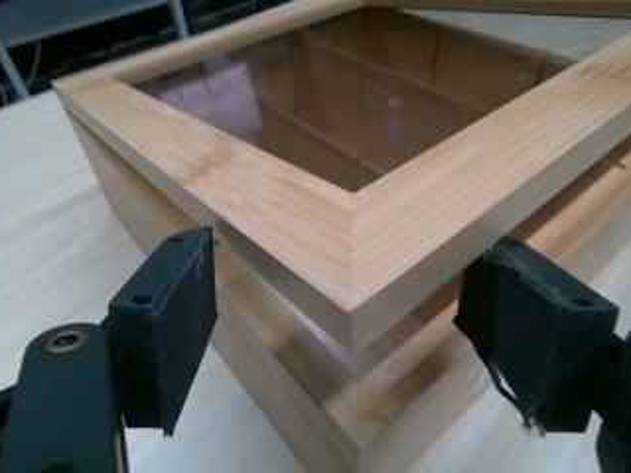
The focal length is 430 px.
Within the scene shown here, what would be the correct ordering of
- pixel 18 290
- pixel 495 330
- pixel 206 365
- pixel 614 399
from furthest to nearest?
pixel 18 290 → pixel 206 365 → pixel 495 330 → pixel 614 399

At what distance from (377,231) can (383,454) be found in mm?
55

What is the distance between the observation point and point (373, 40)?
1.061 feet

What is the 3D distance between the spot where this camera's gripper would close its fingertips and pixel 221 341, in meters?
0.085

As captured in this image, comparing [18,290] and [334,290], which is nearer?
[334,290]

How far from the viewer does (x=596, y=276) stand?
0.219 m

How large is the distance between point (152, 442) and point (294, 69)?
24.4 cm

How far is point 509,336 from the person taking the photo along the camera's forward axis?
8.2 centimetres

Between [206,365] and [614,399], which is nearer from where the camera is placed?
[614,399]

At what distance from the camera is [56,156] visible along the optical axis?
0.325 meters

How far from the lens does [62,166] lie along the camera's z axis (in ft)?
1.035

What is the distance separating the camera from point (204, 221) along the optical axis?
0.373 feet

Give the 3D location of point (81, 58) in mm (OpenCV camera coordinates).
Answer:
(-1146, -875, 2047)

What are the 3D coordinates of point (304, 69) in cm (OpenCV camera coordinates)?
(-0.8, -11.8, 30.3)

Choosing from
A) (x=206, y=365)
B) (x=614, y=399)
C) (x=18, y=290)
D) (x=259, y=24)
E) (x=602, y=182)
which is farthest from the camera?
(x=259, y=24)

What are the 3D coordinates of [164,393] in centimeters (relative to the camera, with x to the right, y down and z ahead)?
(-2.5, 2.6, 6.9)

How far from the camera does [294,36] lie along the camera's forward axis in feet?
0.967

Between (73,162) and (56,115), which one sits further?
(56,115)

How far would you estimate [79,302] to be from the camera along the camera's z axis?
22.1cm

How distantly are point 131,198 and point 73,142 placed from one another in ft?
0.634

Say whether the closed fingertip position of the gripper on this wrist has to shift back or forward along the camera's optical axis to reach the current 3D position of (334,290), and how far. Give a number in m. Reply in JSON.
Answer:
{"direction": "back", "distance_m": 0.038}

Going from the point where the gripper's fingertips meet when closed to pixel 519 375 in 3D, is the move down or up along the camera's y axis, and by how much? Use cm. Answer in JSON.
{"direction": "down", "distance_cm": 1.8}

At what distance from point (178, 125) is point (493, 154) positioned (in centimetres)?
11.2

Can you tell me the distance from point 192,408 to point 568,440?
5.86 inches

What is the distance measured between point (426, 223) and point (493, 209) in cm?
1.5

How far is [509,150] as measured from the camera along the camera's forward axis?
0.337ft

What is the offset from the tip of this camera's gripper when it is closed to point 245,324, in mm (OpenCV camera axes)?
(-26, 17, 6)
